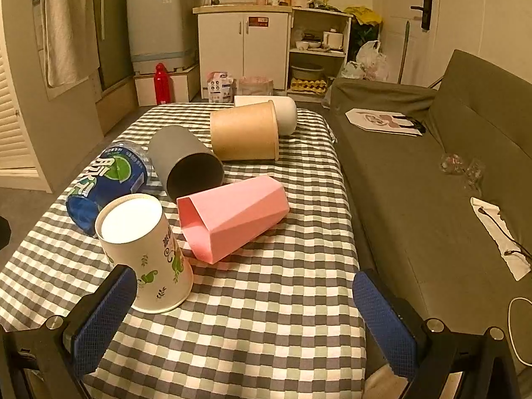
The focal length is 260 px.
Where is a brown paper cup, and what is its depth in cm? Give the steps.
Pixel: (244, 133)
Opposite edges: (210, 131), (277, 130)
Apparent size = sqrt((277 - 210)**2 + (131 - 130)**2) = 67 px
Real size ~ 8.8 cm
Depth = focal length * real size / apparent size = 260 * 8.8 / 67 = 34.1 cm
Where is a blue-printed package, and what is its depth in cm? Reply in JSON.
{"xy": [120, 171], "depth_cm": 26.1}
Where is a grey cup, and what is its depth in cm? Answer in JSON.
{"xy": [181, 177], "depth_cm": 31.6}
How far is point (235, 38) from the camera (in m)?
1.75
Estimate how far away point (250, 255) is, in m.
0.25
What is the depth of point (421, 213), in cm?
58.6
